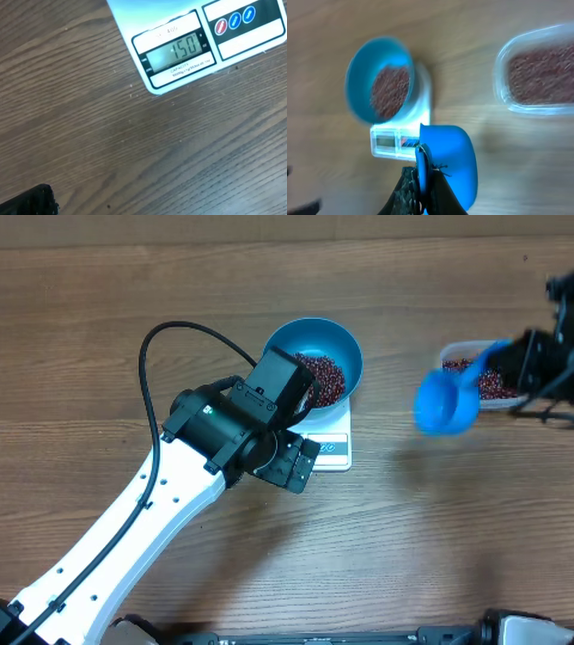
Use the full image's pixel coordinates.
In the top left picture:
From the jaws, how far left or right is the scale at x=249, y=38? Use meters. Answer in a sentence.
The sideways correction needed to align the end effector with the scale at x=249, y=38 is 0.066m to the right.
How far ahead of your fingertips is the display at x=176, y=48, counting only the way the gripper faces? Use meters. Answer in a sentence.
To be level with the display at x=176, y=48, the gripper must still advance 0.182m.
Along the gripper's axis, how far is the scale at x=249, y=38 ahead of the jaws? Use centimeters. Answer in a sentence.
The fingertips would come level with the scale at x=249, y=38 after a forward move of 18.7cm.
